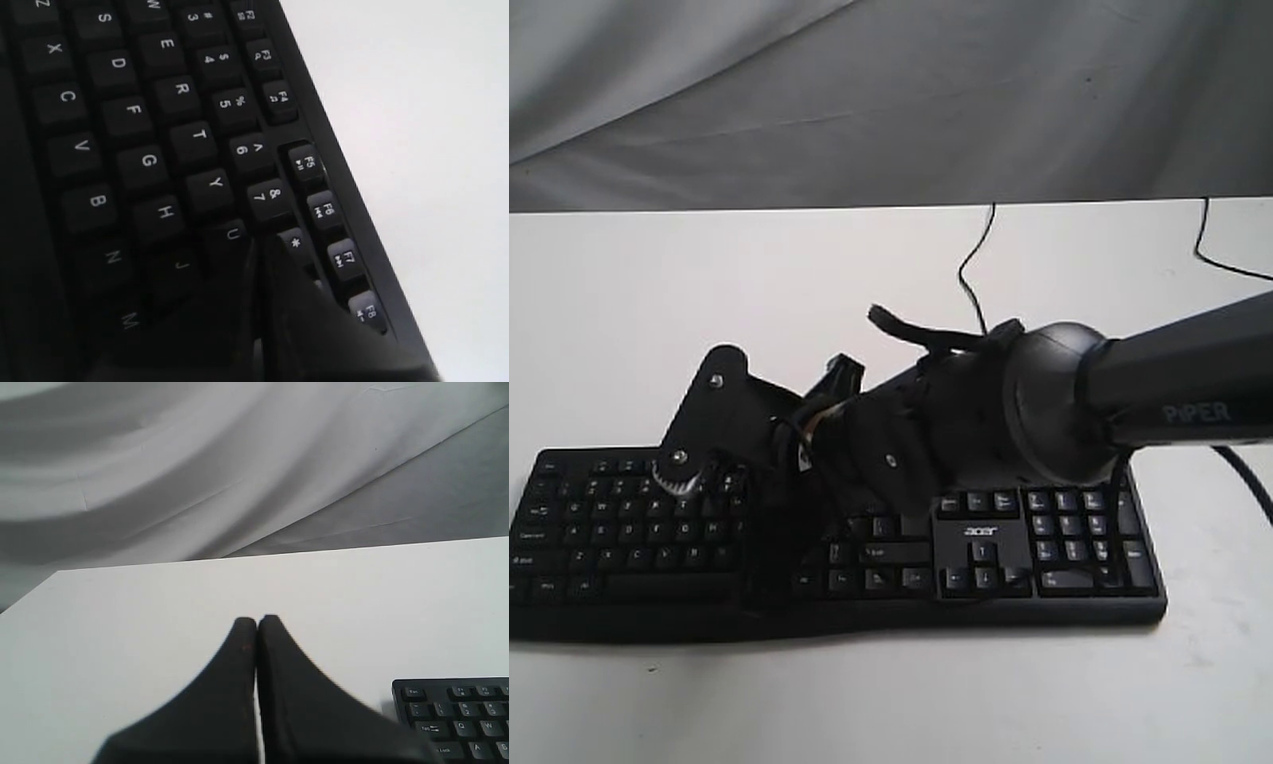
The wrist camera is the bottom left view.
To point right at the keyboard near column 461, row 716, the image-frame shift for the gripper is down.
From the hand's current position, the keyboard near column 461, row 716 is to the right.
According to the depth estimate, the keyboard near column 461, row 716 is 297 mm from the camera.
